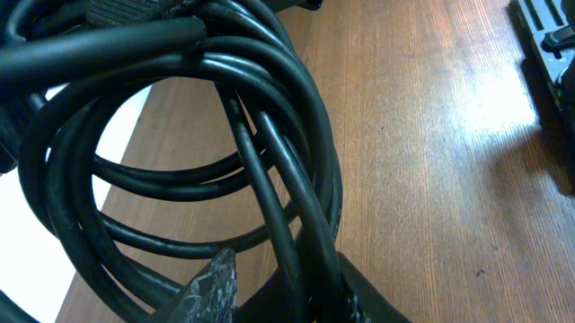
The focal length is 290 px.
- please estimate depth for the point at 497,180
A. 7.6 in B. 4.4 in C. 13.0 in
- C
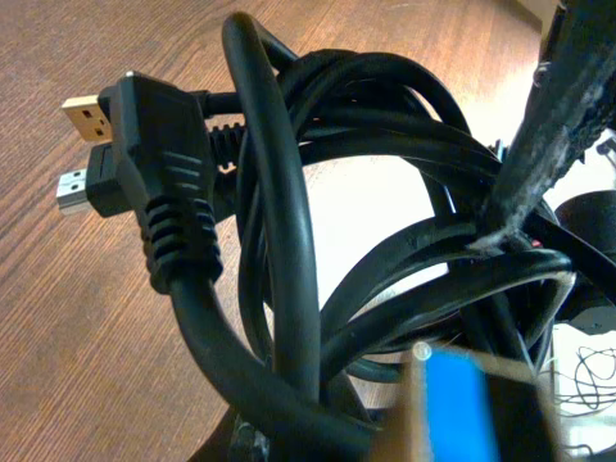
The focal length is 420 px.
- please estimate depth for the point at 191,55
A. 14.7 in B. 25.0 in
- A
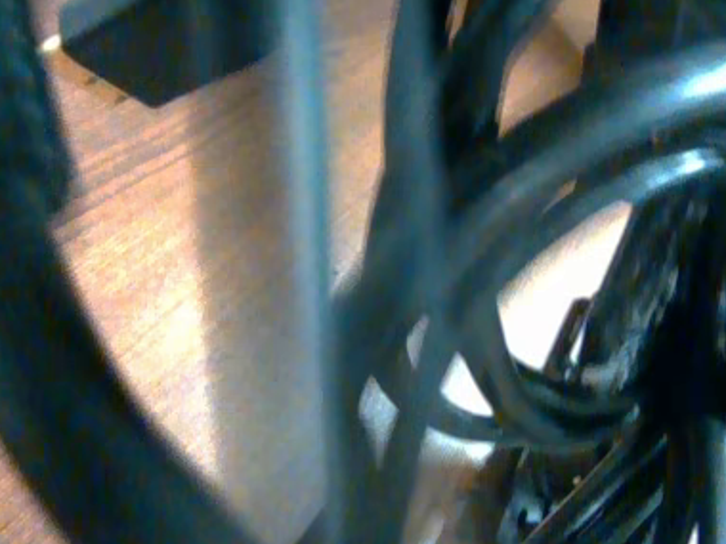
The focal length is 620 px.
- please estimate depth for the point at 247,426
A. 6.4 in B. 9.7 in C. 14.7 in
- C
